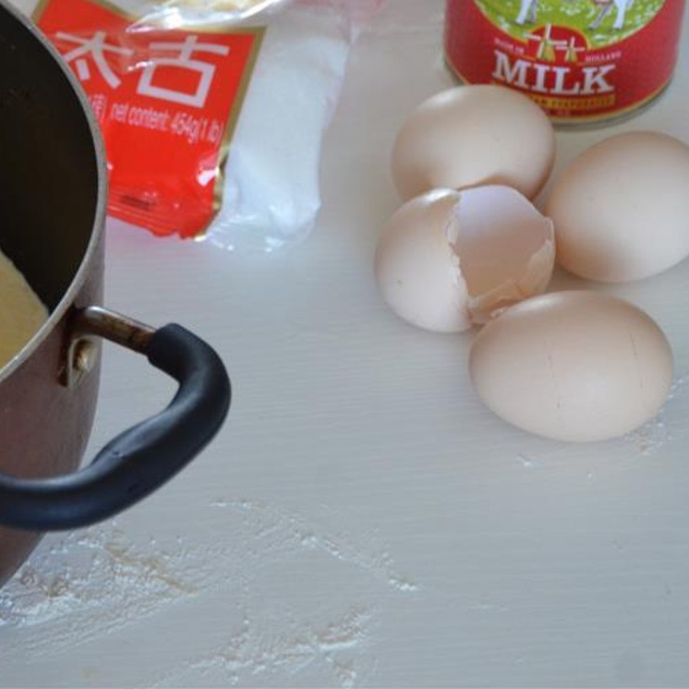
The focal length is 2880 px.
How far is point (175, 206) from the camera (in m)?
0.85
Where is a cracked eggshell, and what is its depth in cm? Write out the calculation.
Location: (573, 367)
Edges: (468, 364), (671, 369)
Apparent size = sqrt((671 - 468)^2 + (369 - 364)^2) = 203 px
Actual size: about 5.4 cm
Depth = focal length * actual size / apparent size = 2880 * 5.4 / 203 = 76.6 cm
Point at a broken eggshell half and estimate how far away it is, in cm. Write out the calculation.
Location: (463, 256)
Edges: (378, 279), (553, 231)
Apparent size = sqrt((553 - 378)^2 + (279 - 231)^2) = 181 px
Actual size: about 5.1 cm
Depth = focal length * actual size / apparent size = 2880 * 5.1 / 181 = 81.1 cm
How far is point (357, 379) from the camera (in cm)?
81.0
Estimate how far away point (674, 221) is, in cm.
81.3
